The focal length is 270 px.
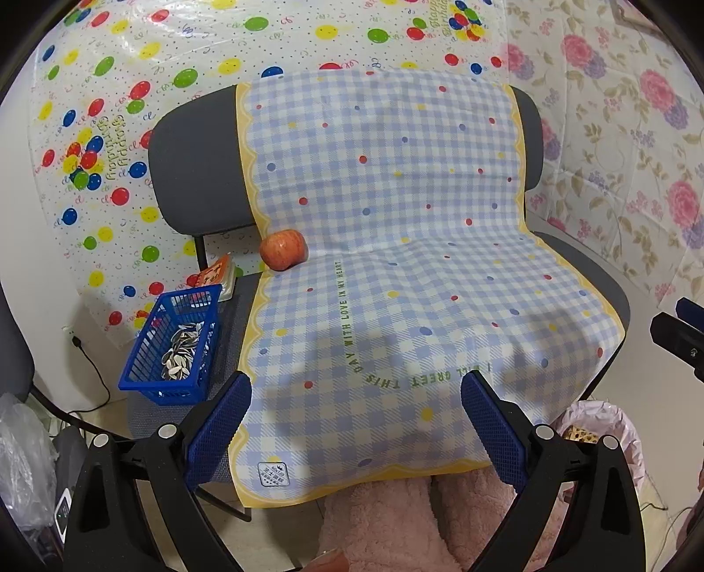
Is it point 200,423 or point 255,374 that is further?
point 255,374

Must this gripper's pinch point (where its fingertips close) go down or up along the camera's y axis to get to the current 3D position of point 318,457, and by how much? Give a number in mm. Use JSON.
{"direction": "down", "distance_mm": 113}

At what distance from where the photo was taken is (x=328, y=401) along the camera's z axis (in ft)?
0.849

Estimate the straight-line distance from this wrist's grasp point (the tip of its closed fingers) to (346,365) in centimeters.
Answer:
16.3

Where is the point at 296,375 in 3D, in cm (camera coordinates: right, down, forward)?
(-6.4, 8.4, 28.7)

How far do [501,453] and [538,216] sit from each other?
901 mm

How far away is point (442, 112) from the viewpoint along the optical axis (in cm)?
41.3

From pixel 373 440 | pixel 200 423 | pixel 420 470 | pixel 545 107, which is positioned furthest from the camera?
pixel 545 107

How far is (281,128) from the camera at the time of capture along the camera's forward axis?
0.383 m

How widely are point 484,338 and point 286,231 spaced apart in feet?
1.151

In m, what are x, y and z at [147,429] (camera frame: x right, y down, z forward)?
(-0.249, 0.156, 0.227)

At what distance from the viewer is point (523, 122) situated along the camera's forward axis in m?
0.423

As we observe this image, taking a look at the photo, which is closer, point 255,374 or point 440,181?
point 255,374

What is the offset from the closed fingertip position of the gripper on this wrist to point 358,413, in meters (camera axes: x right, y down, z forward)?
(0.004, 0.075, 0.114)

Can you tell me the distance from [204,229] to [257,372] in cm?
31.1

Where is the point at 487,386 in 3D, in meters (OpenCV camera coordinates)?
(0.052, 0.034, 0.093)

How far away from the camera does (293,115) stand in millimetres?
377

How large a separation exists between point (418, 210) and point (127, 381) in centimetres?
54.7

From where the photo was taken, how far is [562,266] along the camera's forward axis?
40.4 centimetres

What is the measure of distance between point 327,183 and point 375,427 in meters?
0.386

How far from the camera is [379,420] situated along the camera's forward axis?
0.239m

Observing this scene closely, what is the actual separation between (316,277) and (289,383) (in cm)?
19.8

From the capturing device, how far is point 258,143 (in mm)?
388

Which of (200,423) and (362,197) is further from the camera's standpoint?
(362,197)

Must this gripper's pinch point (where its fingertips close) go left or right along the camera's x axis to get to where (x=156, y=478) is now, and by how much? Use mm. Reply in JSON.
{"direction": "left", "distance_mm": 49}

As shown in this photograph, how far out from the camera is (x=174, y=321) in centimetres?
34.2

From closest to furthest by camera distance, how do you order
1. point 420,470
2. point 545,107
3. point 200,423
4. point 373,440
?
point 200,423, point 373,440, point 420,470, point 545,107
